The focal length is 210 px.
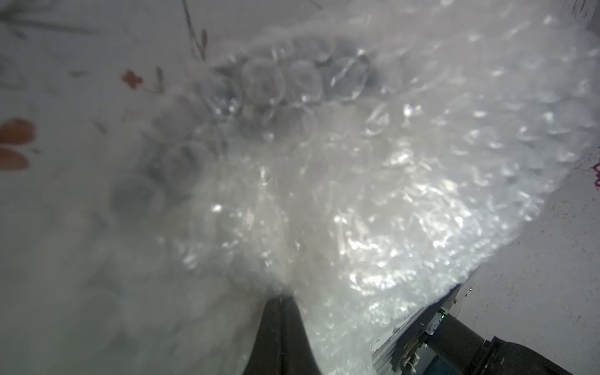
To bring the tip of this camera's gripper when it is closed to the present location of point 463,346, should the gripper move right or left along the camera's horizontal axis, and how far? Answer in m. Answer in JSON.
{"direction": "right", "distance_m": 0.264}

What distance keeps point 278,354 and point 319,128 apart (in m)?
0.07

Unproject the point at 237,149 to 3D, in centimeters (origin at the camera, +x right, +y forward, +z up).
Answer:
(-1.7, 6.7, 1.1)

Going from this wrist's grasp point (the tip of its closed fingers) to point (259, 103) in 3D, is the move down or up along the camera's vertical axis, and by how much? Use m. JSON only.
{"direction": "up", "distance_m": 0.074}

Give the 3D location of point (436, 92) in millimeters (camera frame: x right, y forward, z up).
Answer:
(48, 69, 29)

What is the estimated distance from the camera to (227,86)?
0.06m

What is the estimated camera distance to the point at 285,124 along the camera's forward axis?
0.07 m

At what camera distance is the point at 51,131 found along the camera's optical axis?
49 mm

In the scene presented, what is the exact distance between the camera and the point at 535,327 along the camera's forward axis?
0.50 meters

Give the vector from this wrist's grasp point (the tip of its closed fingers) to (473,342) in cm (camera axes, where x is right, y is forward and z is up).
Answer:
(27.9, 22.2, -17.2)

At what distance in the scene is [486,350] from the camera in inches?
12.08

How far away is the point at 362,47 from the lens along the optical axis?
6.5cm

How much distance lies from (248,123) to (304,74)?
0.86 inches

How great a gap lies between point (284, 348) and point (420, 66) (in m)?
0.10

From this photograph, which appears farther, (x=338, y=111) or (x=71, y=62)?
(x=338, y=111)

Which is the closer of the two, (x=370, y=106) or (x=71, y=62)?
(x=71, y=62)

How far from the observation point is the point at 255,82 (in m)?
0.06

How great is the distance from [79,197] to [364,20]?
9.4 centimetres

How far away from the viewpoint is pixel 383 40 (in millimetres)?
66

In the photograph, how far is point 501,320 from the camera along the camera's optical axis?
1.766 feet

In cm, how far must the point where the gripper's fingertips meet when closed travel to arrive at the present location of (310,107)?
7.9

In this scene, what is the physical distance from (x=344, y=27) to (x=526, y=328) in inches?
31.71

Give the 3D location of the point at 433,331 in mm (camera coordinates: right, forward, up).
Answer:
(225, 327, -214)

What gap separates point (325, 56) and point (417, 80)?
31mm
